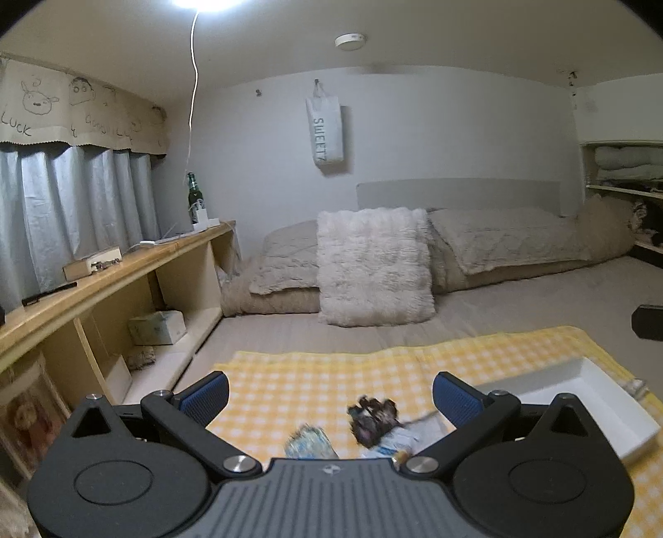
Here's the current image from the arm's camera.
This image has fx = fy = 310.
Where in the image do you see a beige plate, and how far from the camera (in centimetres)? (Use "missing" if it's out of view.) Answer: missing
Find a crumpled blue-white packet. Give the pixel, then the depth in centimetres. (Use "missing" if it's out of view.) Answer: (309, 443), 44.1 cm
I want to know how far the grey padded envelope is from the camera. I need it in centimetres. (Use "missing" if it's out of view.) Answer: missing
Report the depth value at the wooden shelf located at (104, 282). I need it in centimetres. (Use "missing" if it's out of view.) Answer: 44.0 cm
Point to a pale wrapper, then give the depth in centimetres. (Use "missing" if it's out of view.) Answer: (404, 439), 45.6 cm
